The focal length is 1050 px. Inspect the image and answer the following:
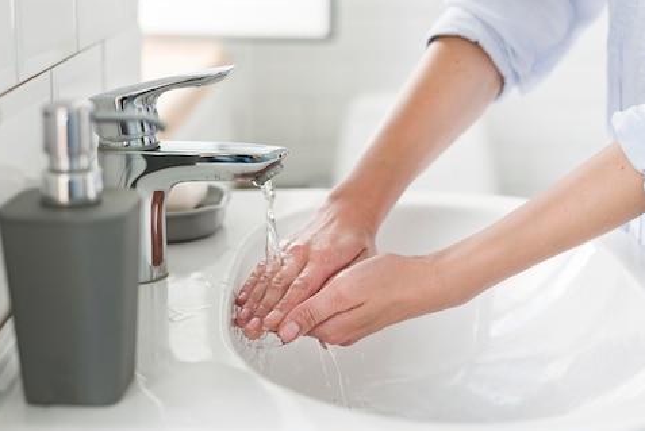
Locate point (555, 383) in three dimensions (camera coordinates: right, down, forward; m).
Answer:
(0.18, 0.13, 0.80)

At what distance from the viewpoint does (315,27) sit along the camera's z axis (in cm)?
227

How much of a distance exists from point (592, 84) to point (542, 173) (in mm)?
238

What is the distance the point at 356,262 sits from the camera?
85 centimetres

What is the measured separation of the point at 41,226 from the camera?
0.51m

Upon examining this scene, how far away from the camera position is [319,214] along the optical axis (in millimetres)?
907

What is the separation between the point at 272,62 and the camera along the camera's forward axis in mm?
2459

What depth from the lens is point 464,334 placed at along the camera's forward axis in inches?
36.1

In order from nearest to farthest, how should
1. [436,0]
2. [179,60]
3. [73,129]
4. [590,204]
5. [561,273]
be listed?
[73,129] → [590,204] → [561,273] → [179,60] → [436,0]

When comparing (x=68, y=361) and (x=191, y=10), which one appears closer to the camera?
(x=68, y=361)

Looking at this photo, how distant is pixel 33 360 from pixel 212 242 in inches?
14.0

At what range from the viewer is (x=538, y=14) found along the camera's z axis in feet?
3.43

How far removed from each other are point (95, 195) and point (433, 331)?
1.51 feet

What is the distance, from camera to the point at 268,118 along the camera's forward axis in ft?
8.20

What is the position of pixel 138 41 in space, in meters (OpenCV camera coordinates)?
(-0.19, -0.18, 1.07)

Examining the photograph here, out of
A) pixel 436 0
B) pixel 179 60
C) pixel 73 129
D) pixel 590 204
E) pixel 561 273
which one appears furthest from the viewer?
pixel 436 0

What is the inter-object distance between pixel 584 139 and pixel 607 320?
171 cm

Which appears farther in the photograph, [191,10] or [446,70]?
[191,10]

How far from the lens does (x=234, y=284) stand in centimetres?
81

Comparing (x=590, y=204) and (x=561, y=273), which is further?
(x=561, y=273)

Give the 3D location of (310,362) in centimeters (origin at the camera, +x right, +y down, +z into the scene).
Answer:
(-1, 12, 85)

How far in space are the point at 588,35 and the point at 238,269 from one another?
5.71ft

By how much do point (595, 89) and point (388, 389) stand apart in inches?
67.7
